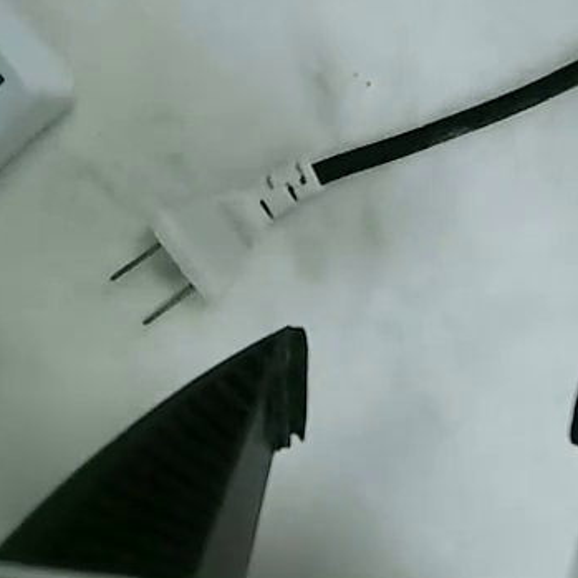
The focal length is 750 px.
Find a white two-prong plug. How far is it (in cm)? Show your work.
Position in the image: (209, 237)
Edge pixels: (203, 199), (234, 278)
Size in the image = √((234 - 203)² + (278 - 199)²) = 85 px
Real size ≈ 2.0 cm
Depth = focal length × real size / size in the image = 750 × 2.0 / 85 = 17.6 cm
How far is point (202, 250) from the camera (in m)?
0.179
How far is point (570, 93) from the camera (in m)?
0.161
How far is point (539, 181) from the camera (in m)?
0.166
